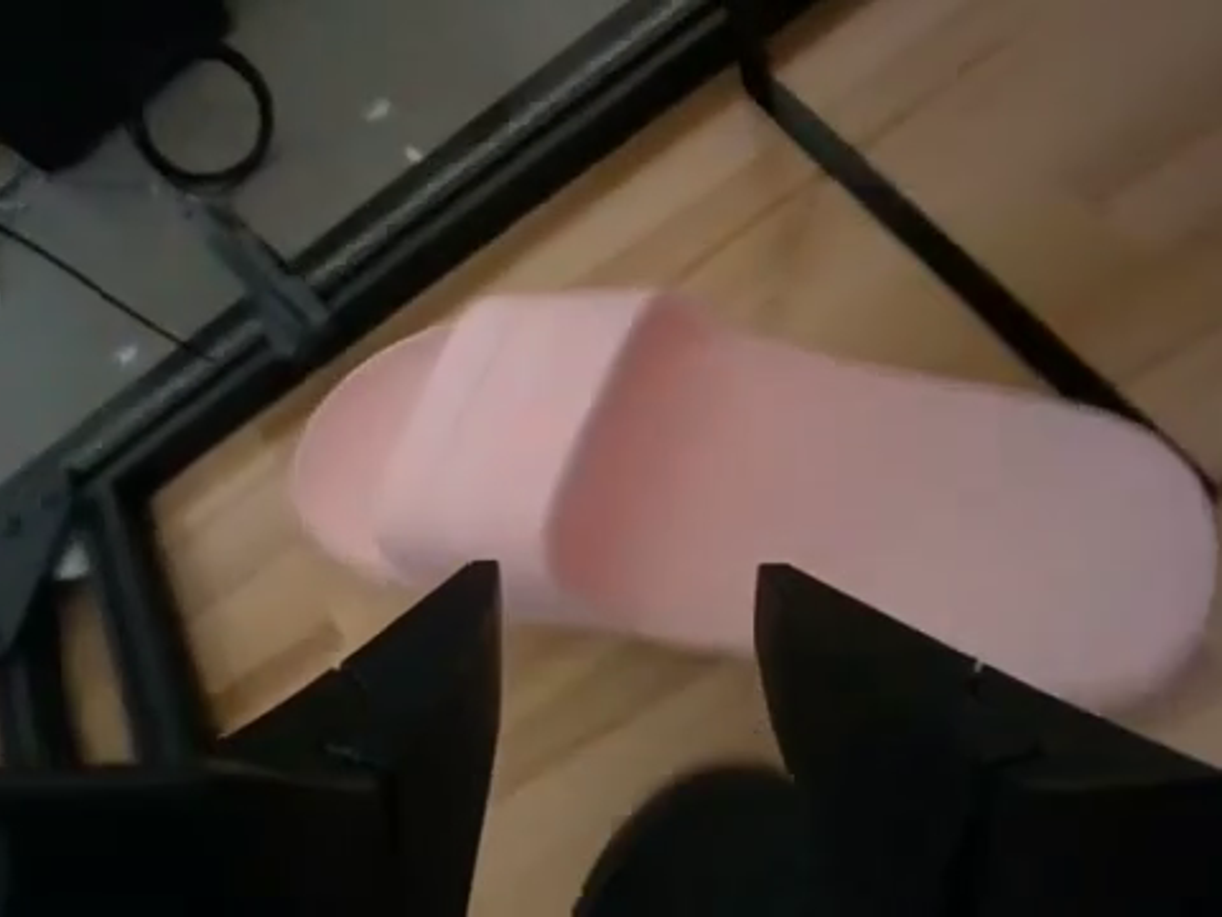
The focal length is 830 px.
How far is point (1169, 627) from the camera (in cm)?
18.1
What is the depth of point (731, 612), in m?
0.212
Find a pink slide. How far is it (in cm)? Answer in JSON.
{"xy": [619, 447], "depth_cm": 22.9}
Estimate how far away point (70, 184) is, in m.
1.936
